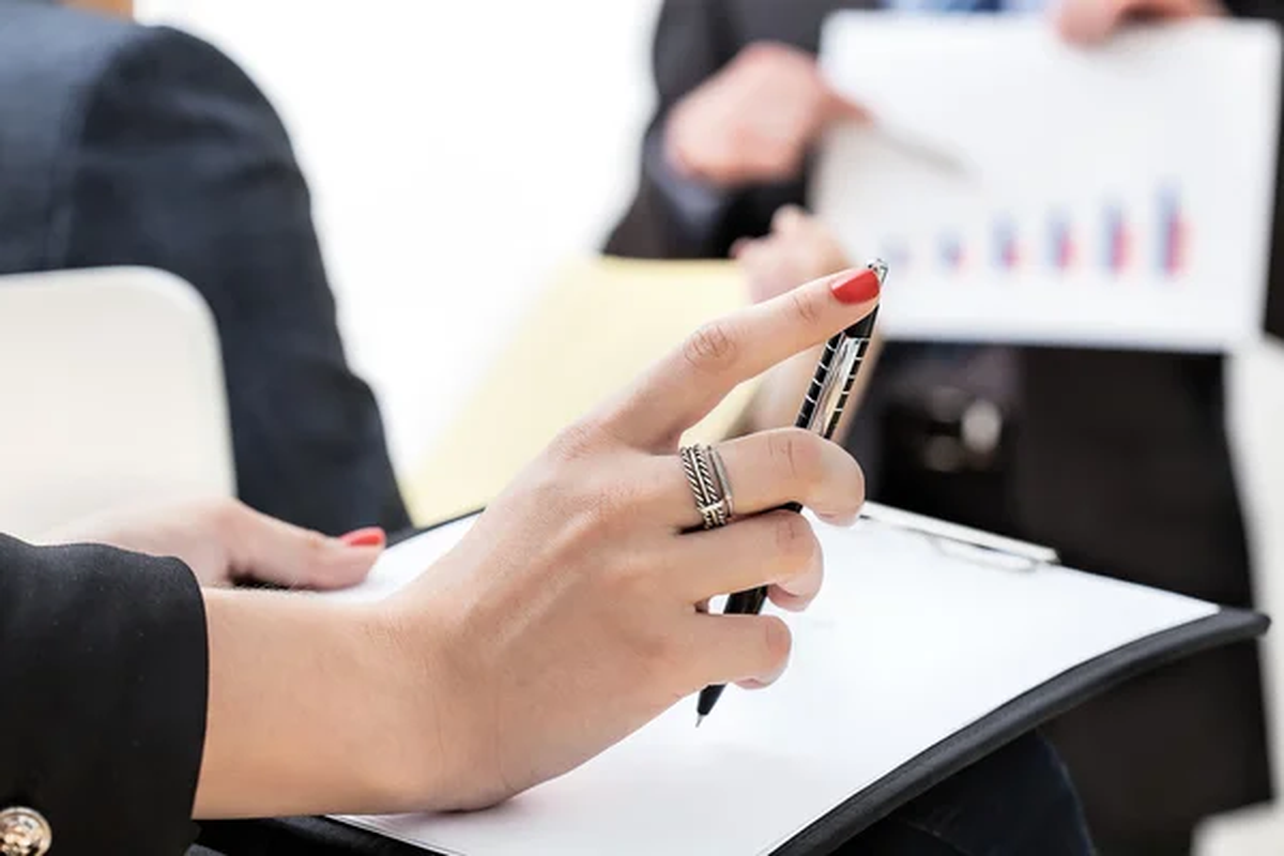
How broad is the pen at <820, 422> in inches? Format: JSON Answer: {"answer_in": 0.5}
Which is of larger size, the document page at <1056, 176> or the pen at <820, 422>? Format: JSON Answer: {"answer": "document page"}
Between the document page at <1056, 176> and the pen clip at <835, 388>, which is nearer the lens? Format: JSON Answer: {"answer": "pen clip"}
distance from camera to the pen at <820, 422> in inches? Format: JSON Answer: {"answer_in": 32.6}
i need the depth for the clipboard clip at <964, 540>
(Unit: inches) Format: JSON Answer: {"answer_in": 38.1}
